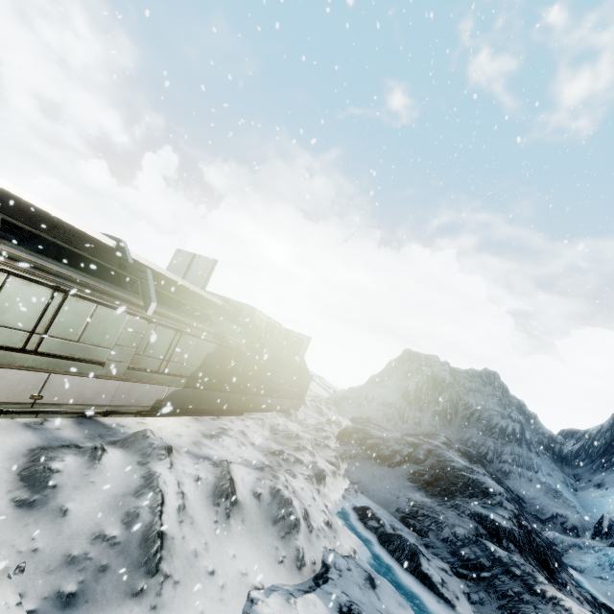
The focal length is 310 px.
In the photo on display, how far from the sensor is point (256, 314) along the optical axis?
55.0ft

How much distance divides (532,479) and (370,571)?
26135 mm

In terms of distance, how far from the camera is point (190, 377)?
35.4 ft

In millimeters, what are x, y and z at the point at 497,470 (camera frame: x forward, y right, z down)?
(25906, 16070, 13803)

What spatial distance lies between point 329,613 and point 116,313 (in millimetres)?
8011

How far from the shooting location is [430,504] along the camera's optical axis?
13.2 metres

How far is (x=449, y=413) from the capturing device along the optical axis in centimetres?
3200

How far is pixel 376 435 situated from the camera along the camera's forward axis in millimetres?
20312

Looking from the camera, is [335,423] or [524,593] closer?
[524,593]

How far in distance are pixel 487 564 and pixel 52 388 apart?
523 inches

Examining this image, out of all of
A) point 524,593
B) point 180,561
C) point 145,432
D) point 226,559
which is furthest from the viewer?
point 524,593

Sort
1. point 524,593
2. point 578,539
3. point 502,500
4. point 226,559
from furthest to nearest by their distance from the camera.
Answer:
point 578,539, point 502,500, point 524,593, point 226,559

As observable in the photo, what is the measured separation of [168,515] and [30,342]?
4.51 metres

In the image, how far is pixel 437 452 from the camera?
19.7 meters

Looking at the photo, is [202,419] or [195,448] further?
[202,419]

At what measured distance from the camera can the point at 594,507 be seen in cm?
2481

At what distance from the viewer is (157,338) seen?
29.9 ft

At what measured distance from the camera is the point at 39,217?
7992mm

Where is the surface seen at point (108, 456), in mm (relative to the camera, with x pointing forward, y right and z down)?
(6250, -4033, 3037)

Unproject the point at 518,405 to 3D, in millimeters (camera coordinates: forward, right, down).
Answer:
(36969, 25474, 11842)

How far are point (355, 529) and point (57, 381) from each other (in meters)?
10.1

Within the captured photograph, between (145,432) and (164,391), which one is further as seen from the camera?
(164,391)

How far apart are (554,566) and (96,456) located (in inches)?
620
